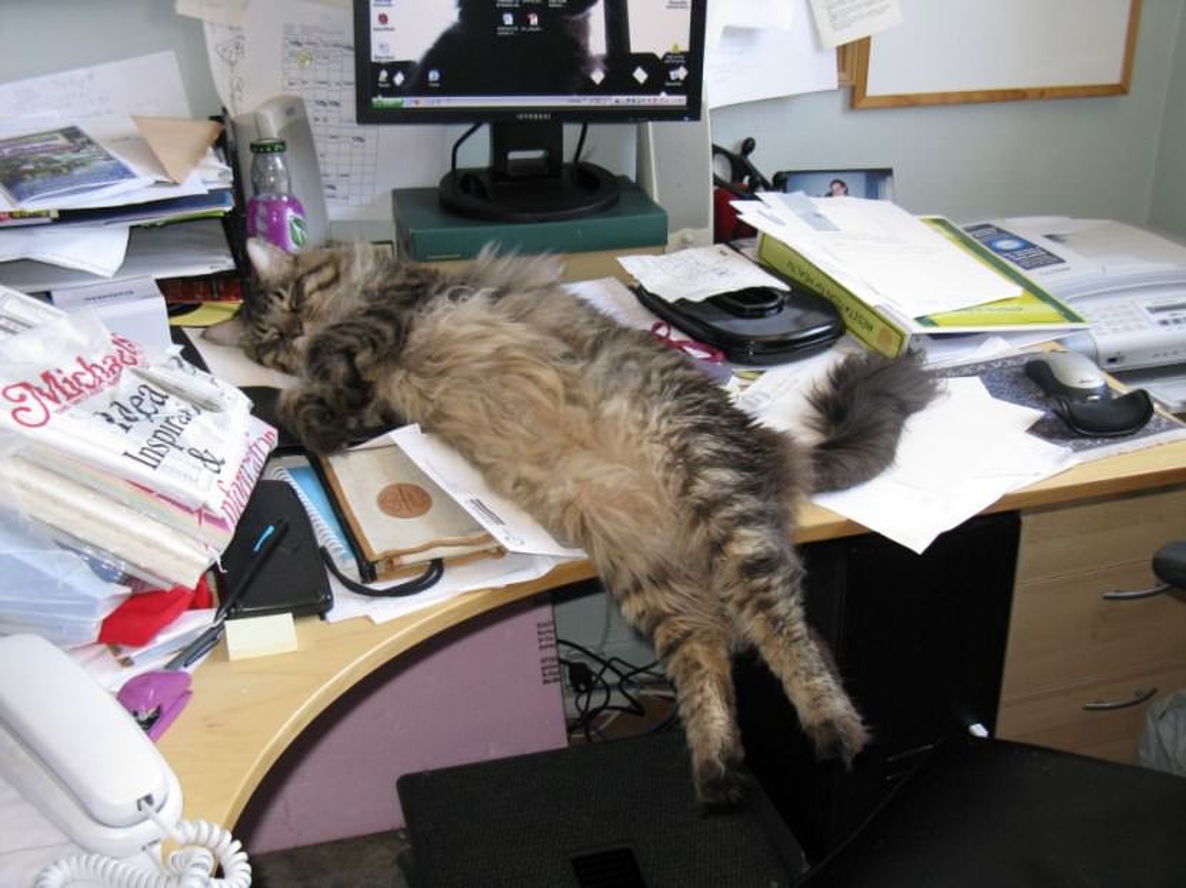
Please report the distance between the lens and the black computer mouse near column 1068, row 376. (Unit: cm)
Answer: 158.1 centimeters.
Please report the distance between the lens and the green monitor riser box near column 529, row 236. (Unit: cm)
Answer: 176.4 centimeters.
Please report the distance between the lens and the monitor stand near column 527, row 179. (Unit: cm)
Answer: 184.8 centimeters.
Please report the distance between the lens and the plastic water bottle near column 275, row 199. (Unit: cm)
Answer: 173.4 centimeters.
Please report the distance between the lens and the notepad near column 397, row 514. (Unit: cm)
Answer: 144.2 centimeters.
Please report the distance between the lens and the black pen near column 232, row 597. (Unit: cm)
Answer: 132.6 centimeters.
